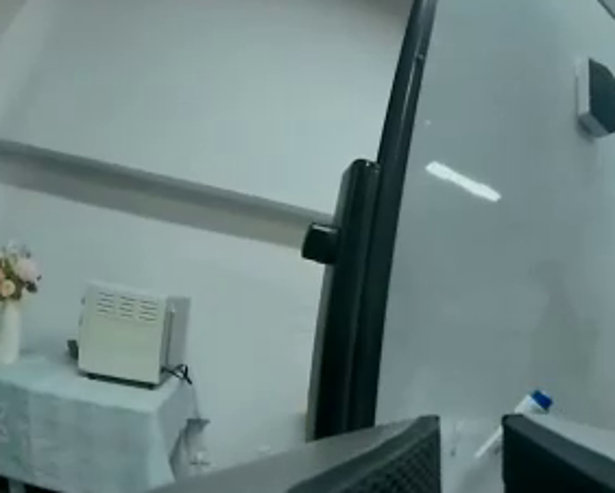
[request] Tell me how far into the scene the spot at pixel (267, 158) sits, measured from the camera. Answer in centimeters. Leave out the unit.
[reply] 159.7
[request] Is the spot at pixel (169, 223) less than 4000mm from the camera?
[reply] yes
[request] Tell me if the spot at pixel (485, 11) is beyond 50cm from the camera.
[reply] no
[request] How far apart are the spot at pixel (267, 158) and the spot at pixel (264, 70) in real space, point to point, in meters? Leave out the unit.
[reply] 0.463
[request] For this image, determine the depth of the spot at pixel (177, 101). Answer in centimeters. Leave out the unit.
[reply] 157.4
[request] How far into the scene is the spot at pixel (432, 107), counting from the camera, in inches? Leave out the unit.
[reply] 9.6
